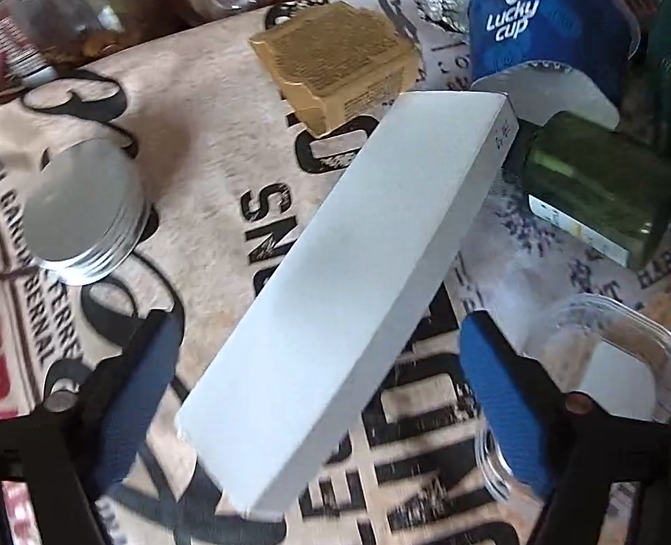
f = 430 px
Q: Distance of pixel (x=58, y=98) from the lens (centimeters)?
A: Somewhere near 17.1 cm.
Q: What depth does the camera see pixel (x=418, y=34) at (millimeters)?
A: Approximately 192 mm.
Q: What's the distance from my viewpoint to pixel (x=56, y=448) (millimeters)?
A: Estimated at 58 mm.
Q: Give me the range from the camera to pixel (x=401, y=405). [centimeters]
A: Around 13.9 cm.
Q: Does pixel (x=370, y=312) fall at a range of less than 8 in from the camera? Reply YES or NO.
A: YES
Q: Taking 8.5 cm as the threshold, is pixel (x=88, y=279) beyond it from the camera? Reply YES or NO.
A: YES
